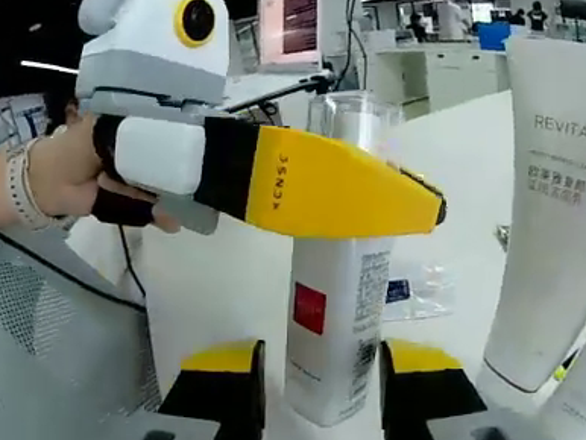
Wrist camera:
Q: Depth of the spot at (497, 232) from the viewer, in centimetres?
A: 27.0 centimeters
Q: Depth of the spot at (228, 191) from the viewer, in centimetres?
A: 8.5 centimeters
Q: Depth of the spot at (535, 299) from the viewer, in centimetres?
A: 9.9 centimeters
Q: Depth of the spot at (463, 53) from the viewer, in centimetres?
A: 208.3 centimeters
